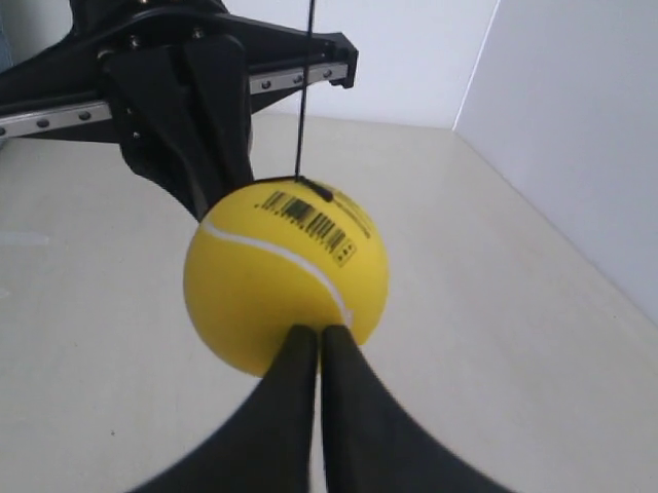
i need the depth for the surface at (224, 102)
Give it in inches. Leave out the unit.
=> 6.9
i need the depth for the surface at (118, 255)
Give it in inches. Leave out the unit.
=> 18.5
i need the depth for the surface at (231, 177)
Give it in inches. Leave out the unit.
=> 6.7
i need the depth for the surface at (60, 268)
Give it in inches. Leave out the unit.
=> 17.3
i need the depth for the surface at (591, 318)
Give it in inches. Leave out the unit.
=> 20.4
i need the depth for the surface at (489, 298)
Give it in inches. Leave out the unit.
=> 20.3
